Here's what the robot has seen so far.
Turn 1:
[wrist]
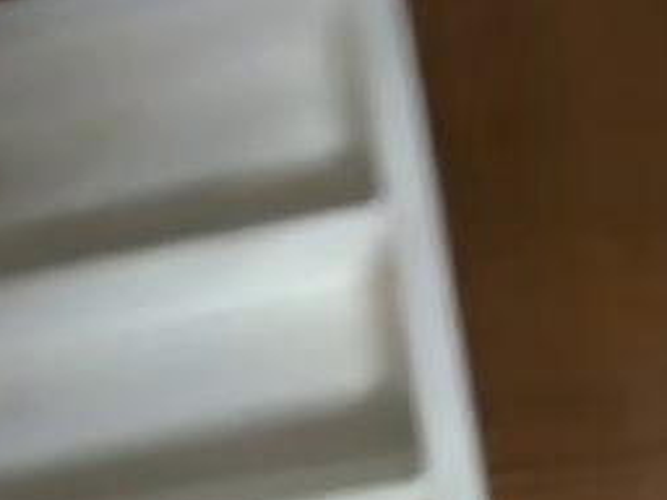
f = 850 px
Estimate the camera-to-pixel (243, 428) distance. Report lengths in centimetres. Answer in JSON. {"answer_cm": 36.3}
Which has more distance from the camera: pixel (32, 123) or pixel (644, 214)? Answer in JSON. {"answer": "pixel (32, 123)"}
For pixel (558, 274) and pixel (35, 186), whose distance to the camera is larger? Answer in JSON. {"answer": "pixel (35, 186)"}
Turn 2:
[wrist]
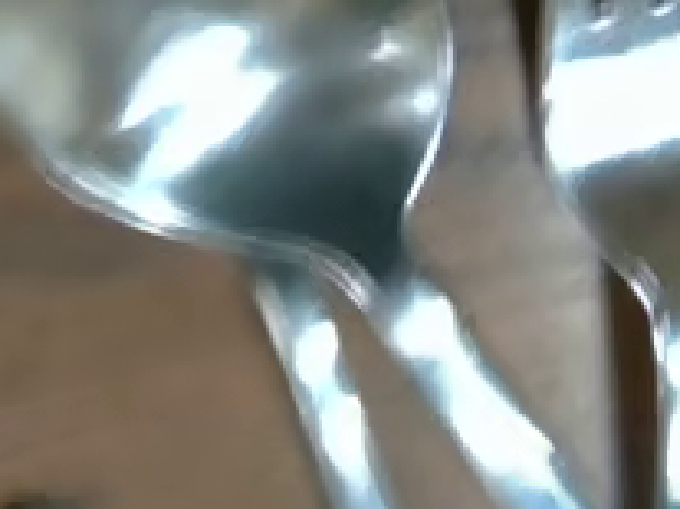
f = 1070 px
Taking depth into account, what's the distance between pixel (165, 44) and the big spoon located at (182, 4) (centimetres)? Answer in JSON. {"answer_cm": 0.4}
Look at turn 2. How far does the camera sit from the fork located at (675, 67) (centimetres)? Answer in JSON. {"answer_cm": 11.8}
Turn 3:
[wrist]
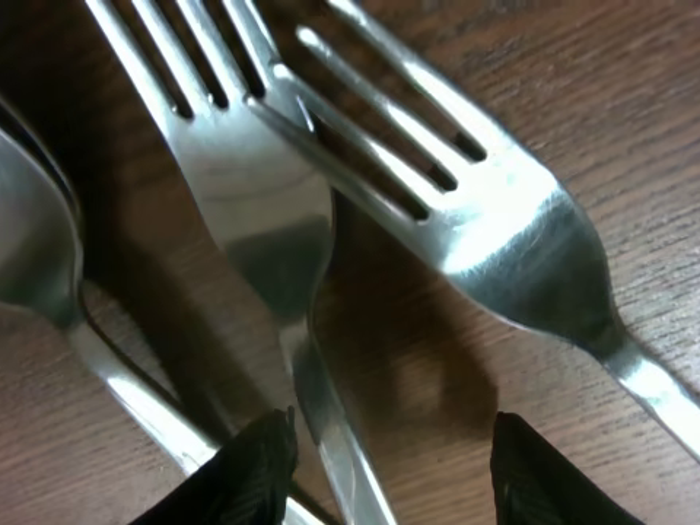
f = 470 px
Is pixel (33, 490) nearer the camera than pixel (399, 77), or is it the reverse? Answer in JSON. {"answer": "pixel (399, 77)"}
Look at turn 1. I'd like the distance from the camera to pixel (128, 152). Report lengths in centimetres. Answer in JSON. {"answer_cm": 40.3}
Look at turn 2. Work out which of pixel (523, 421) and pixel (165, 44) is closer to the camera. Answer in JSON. {"answer": "pixel (165, 44)"}
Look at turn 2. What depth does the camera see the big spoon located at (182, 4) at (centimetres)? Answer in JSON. {"answer_cm": 8.2}
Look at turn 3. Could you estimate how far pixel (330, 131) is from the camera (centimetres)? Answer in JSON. {"answer_cm": 8.2}
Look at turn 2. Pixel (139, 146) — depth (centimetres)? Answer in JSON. {"answer_cm": 8.9}
